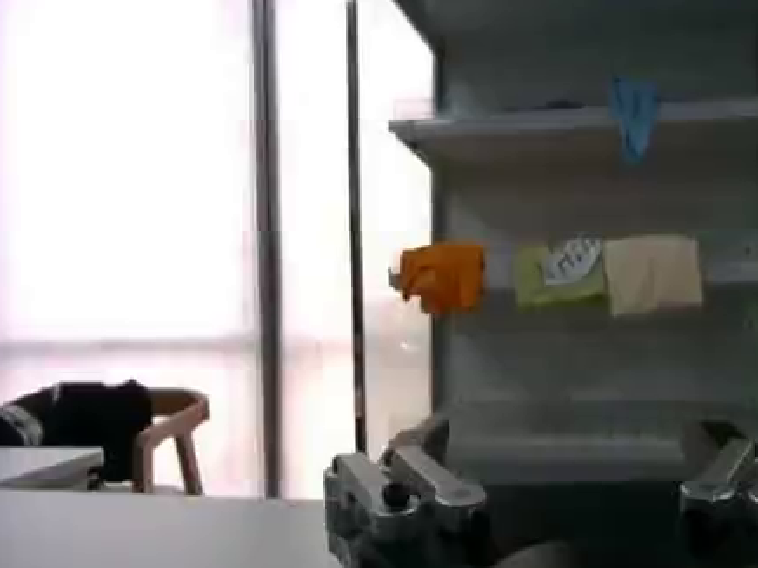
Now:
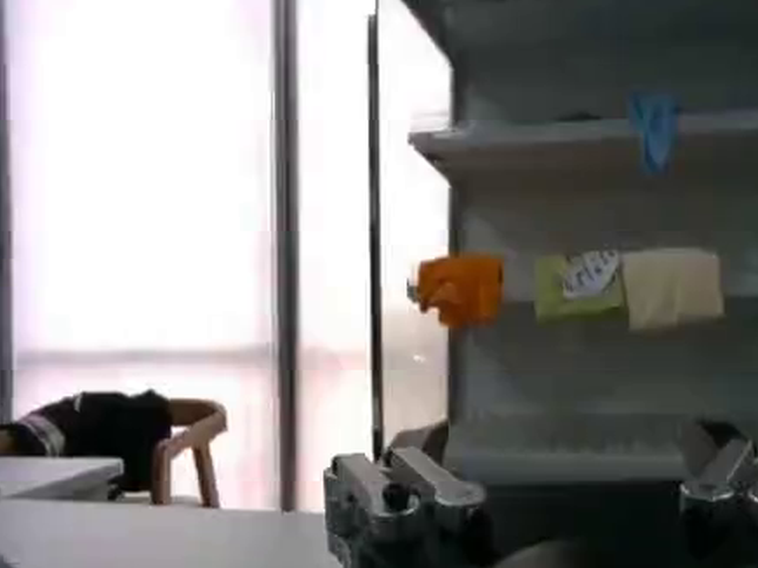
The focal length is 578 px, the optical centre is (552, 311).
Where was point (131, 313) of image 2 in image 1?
[109, 302]
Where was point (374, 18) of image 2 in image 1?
[353, 4]
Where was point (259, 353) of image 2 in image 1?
[242, 341]
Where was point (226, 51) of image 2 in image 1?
[203, 34]
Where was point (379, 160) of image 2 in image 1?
[360, 148]
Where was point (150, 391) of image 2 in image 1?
[131, 381]
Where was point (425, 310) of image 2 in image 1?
[407, 297]
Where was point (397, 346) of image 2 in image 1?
[382, 334]
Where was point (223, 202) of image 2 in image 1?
[202, 189]
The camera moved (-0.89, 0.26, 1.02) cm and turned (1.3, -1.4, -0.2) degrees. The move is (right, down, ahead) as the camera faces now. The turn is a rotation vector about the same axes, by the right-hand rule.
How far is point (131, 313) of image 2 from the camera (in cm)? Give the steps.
Same point in image 1: (109, 302)
Lens distortion: small
Without the rotation = (109, 302) rotated by (-1.3, 1.4, 0.2) degrees = (131, 314)
Disparity in y = 314 - 313 = 1 px, too small to triangulate
Estimated depth ≈ 211.6 cm
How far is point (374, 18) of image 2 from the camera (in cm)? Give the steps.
Same point in image 1: (353, 4)
Lens distortion: small
Without the rotation = (353, 4) rotated by (-1.3, 1.4, 0.2) degrees = (372, 22)
Disparity in y = 22 - 18 = 4 px, too small to triangulate
Estimated depth ≈ 115.3 cm
